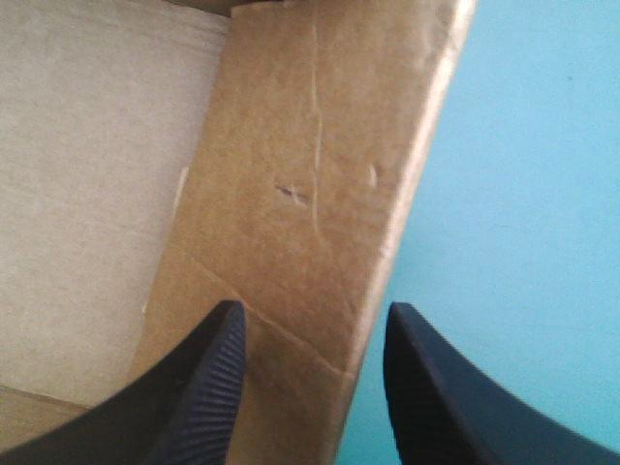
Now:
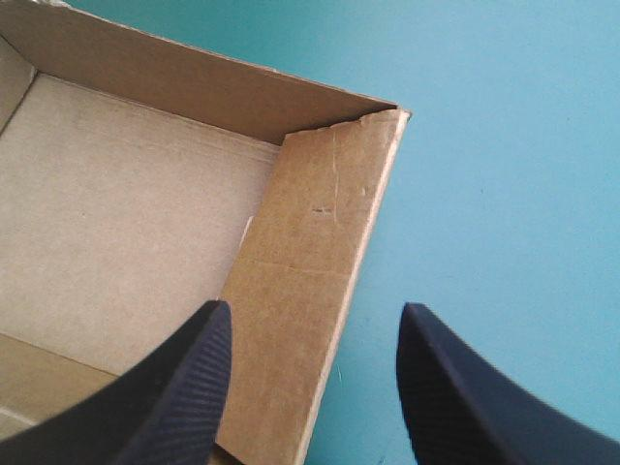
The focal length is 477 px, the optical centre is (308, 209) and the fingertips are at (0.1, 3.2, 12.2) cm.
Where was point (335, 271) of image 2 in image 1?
[316, 348]
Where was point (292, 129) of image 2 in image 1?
[242, 0]
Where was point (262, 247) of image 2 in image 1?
[200, 235]
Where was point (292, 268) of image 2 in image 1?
[242, 300]
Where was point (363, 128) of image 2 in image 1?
[374, 8]
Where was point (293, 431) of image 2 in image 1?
out of view
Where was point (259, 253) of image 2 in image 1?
[196, 245]
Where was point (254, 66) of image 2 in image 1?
out of view
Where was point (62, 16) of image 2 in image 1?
out of view
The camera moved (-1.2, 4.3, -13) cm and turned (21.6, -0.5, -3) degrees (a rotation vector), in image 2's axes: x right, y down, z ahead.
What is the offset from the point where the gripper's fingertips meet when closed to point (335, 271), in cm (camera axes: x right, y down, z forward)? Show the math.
Match in image 1: (316, 348)
Lens distortion: small
Without the rotation = (316, 348) rotated by (-21.6, 0.5, 3) degrees = (308, 580)
Disparity in y = 580 − 271 = 309 px
Pixels from centre = 580 − 209 = 371 px
Depth = (focal length × move down − pixels from centre × move ahead) ÷ disparity = (477 × 4.3 − 371 × (-13)) ÷ 309 = (2051.1 − (-4823)) ÷ 309 = 6874.1 ÷ 309 = 22.2 cm
Right of the camera = (x − centre x) × depth ÷ focal length = (335 − 308) × 22.2 ÷ 477 = 1.3 cm
Down from the camera = (y − centre y) × depth ÷ focal length = (271 − 209) × 22.2 ÷ 477 = 2.9 cm
From the fingertips = (right, down, depth) − fingertips = (1.3, 2.9, 22.2) − (0.1, 3.2, 12.2) = (1.2, -0.3, 10.0) cm
Would the fingertips close on that exact spot? no
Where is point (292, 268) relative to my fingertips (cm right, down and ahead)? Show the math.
Match in image 1: (242, 300)
Lens distortion: small
Without the rotation = (242, 300) rotated by (-21.6, 0.5, 3) degrees = (225, 507)
Disparity in y = 507 − 268 = 239 px
Pixels from centre = 507 − 209 = 298 px
Depth = (focal length × move down − pixels from centre × move ahead) ÷ disparity = (477 × 4.3 − 298 × (-13)) ÷ 239 = (2051.1 − (-3874)) ÷ 239 = 5925.1 ÷ 239 = 24.8 cm
Right of the camera = (x − centre x) × depth ÷ focal length = (292 − 308) × 24.8 ÷ 477 = -0.8 cm
Down from the camera = (y − centre y) × depth ÷ focal length = (268 − 209) × 24.8 ÷ 477 = 3.1 cm
From the fingertips = (right, down, depth) − fingertips = (-0.8, 3.1, 24.8) − (0.1, 3.2, 12.2) = (-0.9, -0.1, 12.6) cm
Would the fingertips close on that exact spot? no
